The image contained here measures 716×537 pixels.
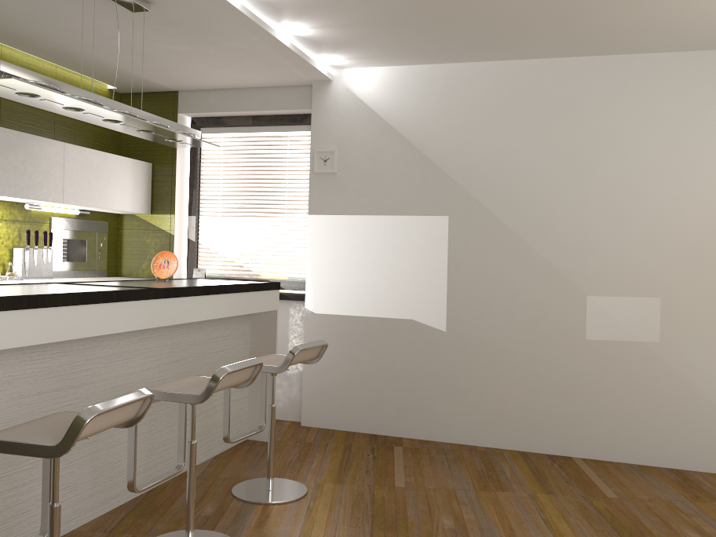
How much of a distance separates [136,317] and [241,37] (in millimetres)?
1985

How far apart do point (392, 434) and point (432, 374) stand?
0.55m

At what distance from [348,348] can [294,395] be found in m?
0.65

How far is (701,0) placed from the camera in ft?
12.2

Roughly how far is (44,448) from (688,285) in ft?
13.2

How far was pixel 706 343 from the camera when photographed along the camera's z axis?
179 inches

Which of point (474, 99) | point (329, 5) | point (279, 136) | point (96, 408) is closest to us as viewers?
point (96, 408)

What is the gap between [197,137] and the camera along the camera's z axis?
4.33m

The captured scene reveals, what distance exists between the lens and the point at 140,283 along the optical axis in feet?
13.4

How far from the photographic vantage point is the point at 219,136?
5964 mm

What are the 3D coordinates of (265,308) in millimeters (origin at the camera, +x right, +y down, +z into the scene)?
(-623, 273, 4697)

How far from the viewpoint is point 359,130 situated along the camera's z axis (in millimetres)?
5262

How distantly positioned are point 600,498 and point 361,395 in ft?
6.29

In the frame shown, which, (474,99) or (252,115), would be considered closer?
(474,99)

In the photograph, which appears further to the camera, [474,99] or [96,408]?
[474,99]

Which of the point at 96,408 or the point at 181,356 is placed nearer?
the point at 96,408

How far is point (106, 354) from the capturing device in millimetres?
3433

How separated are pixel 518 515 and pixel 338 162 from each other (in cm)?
286

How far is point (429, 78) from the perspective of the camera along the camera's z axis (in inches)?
201

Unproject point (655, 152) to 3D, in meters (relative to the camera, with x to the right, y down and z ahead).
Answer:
(1.98, -0.77, 4.64)

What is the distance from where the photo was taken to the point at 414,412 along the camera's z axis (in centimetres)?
514

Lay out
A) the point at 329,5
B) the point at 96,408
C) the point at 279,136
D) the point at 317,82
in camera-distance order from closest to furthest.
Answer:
the point at 96,408, the point at 329,5, the point at 317,82, the point at 279,136

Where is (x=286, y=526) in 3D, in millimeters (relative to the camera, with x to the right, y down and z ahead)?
(-347, 1259, 3382)
